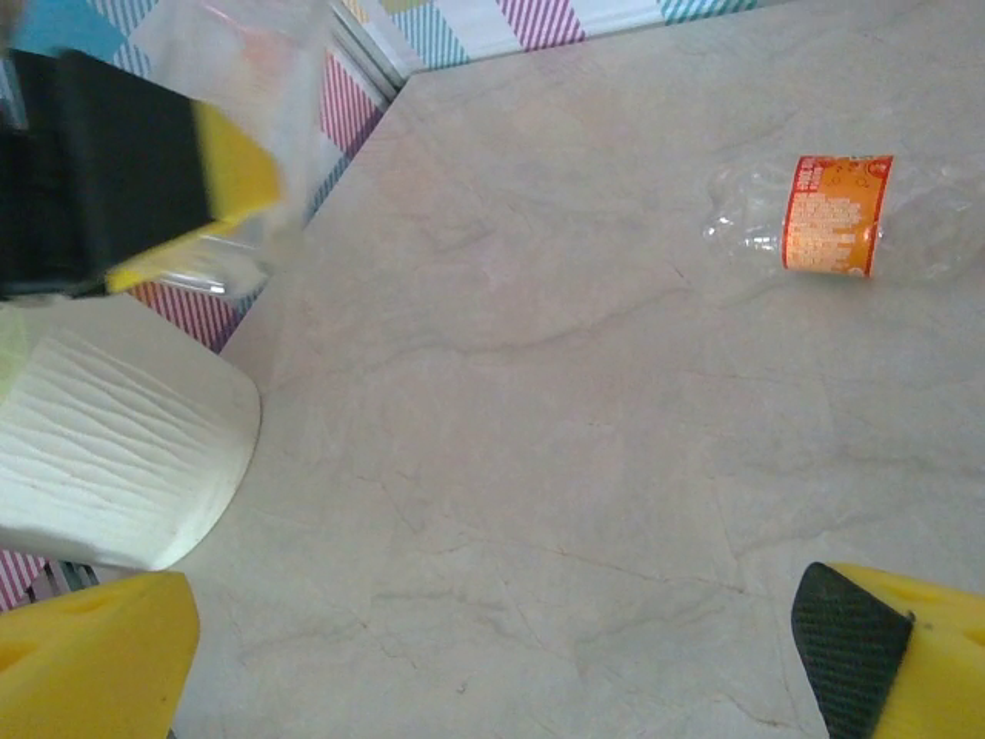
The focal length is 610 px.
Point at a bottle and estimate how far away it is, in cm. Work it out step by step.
Location: (901, 219)
Endpoints: (844, 157), (844, 273)
Size in the image = 273 − 157 = 116 px
True size ≈ 5.7 cm
Depth = focal length × true size / size in the image = 610 × 5.7 / 116 = 30.0 cm
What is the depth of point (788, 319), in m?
0.34
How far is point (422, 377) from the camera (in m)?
0.48
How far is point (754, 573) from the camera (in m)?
0.28
